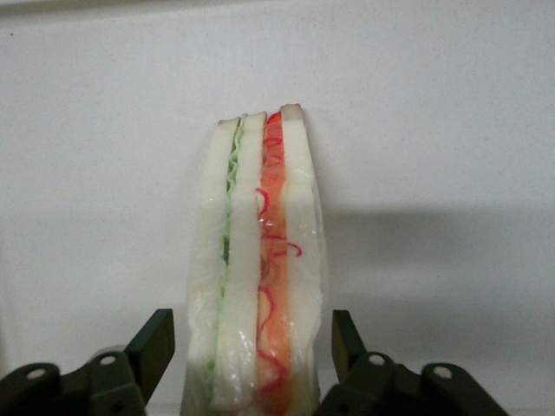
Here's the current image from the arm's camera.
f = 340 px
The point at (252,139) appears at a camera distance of 16 centimeters.
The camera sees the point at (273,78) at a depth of 18 centimeters.
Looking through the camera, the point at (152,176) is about 20 centimeters away.
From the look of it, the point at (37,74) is 19 centimeters from the camera.
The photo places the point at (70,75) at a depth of 19 centimeters.
